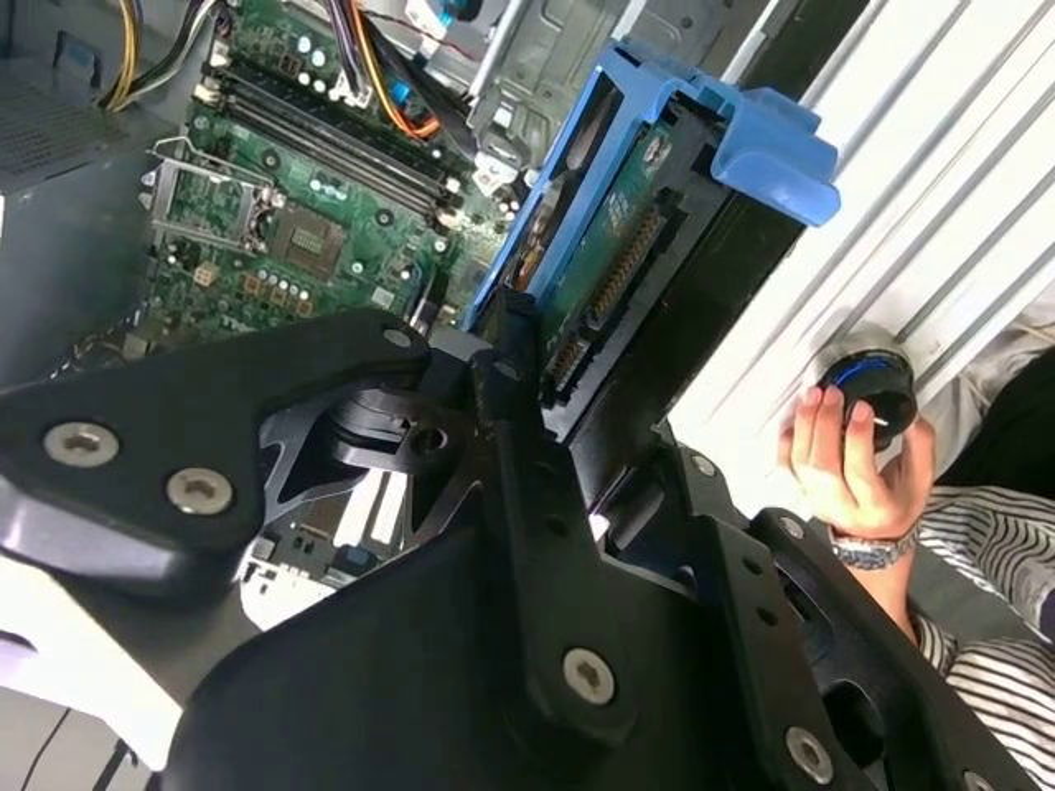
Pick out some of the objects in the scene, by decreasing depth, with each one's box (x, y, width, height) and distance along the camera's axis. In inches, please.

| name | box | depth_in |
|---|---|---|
| metal wristwatch | [828, 522, 90, 48] | 20.3 |
| green computer motherboard | [137, 0, 372, 348] | 16.0 |

